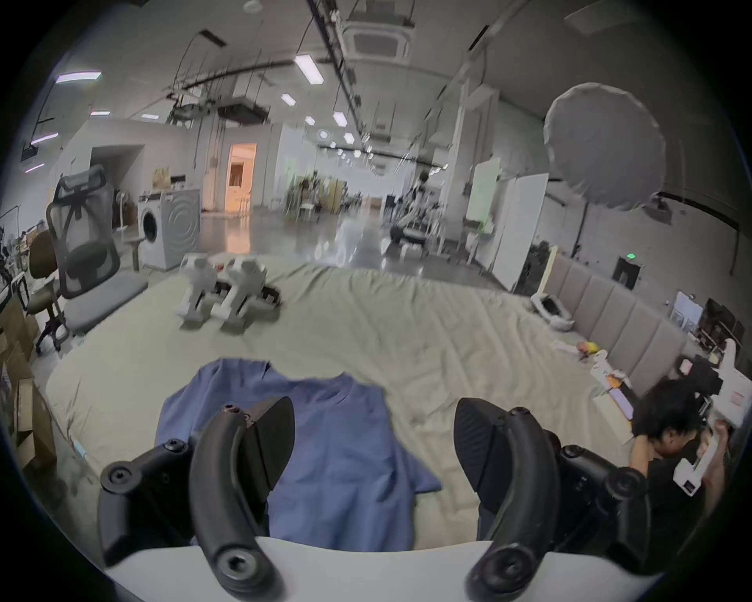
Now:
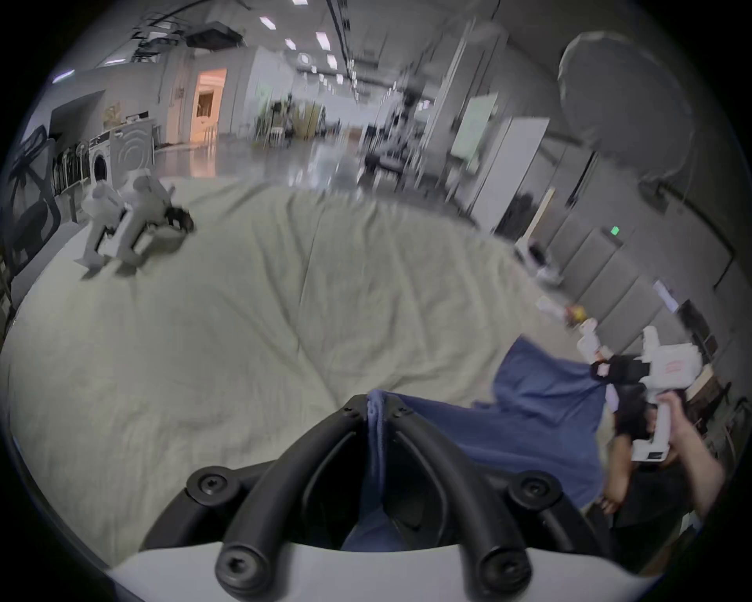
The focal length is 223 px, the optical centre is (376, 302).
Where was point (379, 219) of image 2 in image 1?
[420, 295]
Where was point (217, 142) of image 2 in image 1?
[252, 213]
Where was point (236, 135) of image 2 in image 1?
[268, 207]
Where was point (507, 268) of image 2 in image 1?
[523, 322]
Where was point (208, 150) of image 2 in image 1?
[242, 220]
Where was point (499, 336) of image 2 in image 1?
[518, 373]
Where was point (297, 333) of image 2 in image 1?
[386, 377]
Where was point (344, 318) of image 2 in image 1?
[413, 367]
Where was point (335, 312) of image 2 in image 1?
[406, 364]
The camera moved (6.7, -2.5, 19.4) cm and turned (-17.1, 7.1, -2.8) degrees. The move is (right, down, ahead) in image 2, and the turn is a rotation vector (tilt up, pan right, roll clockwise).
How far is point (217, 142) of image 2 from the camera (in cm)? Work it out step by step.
In image 1: (252, 213)
Lens distortion: too large to triangulate
Depth ≈ 367.5 cm
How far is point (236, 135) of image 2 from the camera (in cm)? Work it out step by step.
In image 1: (268, 207)
Lens distortion: too large to triangulate
Depth ≈ 406.7 cm
